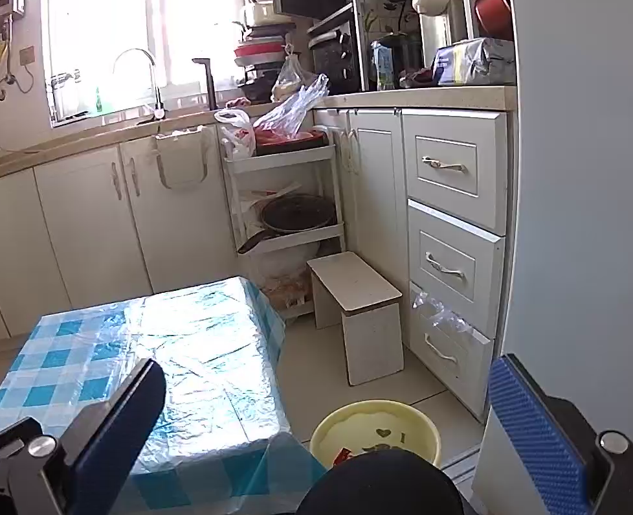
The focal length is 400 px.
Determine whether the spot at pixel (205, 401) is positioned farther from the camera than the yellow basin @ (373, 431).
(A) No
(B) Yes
(A) No
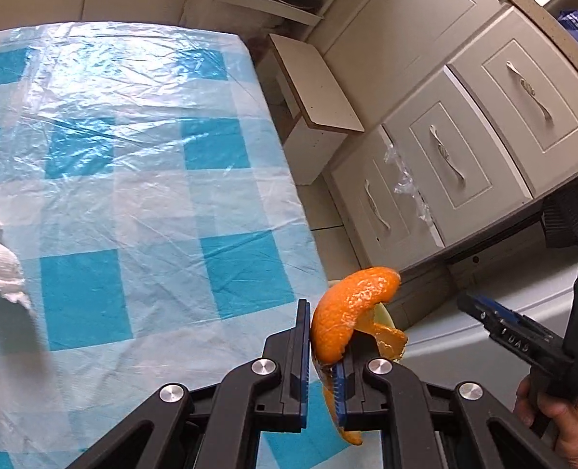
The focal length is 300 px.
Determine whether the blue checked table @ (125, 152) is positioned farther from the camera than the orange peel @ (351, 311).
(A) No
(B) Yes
(B) Yes
